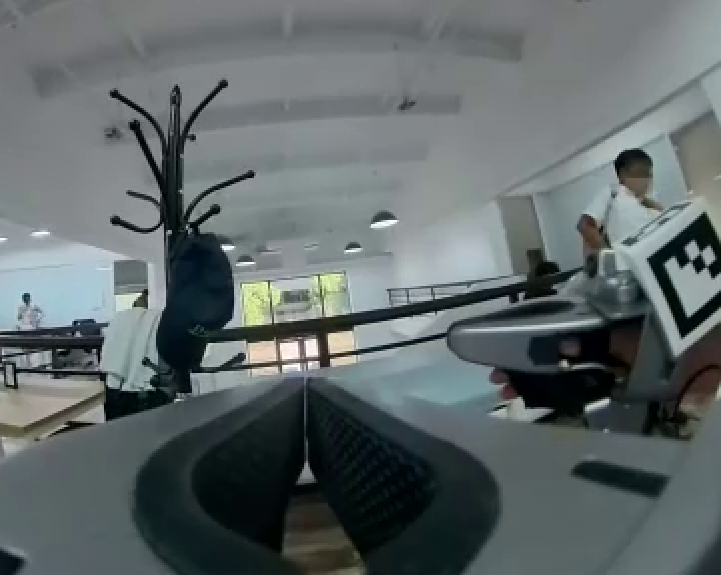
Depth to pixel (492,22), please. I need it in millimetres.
About 2474 millimetres.

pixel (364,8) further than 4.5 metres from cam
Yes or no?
no

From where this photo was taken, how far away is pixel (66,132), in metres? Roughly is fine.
Estimated at 2.20 metres.

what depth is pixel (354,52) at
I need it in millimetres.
About 2644 millimetres from the camera.

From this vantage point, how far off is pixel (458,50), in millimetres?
The camera is 2821 millimetres from pixel (458,50).

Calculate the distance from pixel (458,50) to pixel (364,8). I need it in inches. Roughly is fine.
It comes to 52 inches.

